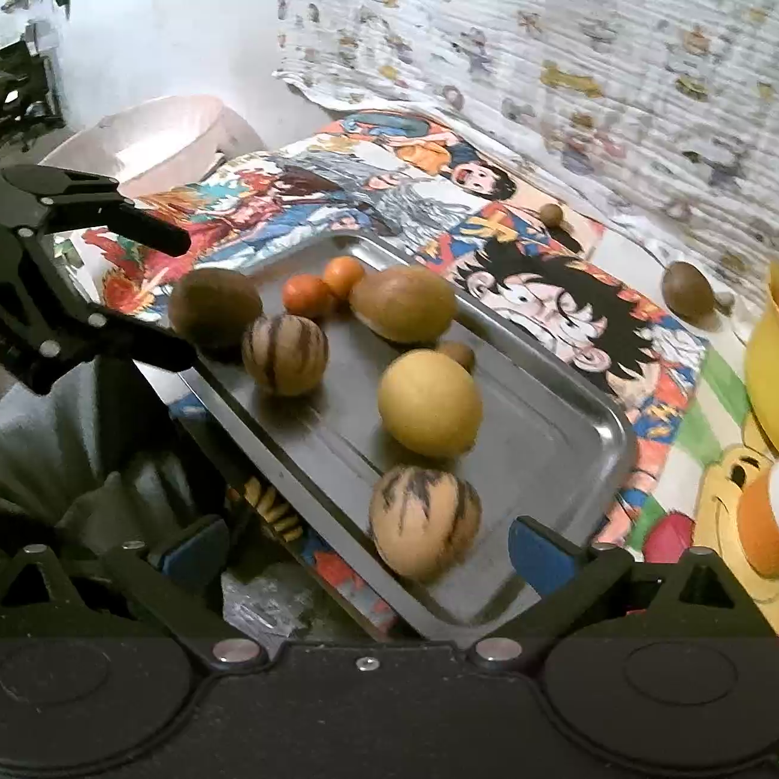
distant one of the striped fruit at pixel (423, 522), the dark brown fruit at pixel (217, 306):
the dark brown fruit
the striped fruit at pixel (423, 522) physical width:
5.1 cm
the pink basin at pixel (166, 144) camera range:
99.7 cm
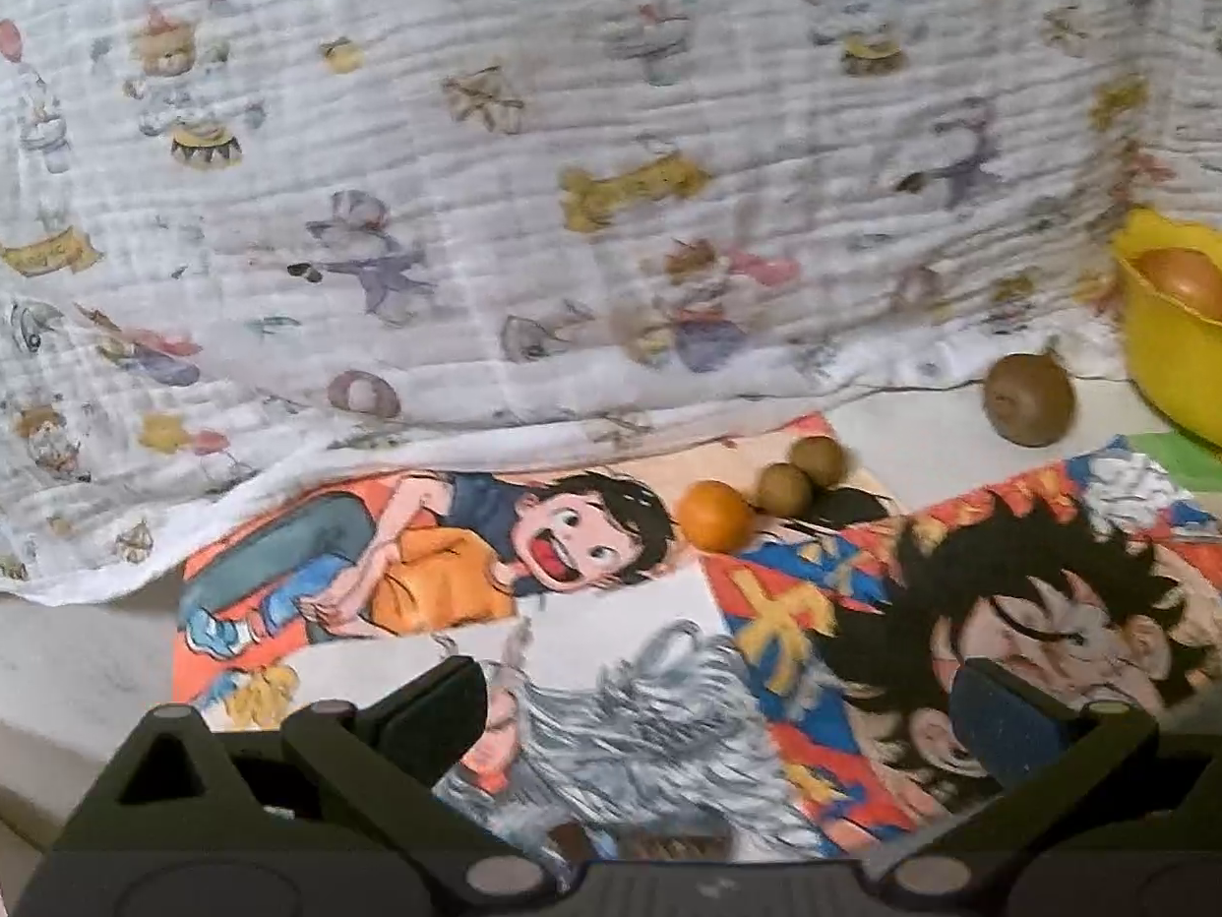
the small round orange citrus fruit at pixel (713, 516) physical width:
3.9 cm
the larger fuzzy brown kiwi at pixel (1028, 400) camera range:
38.4 cm
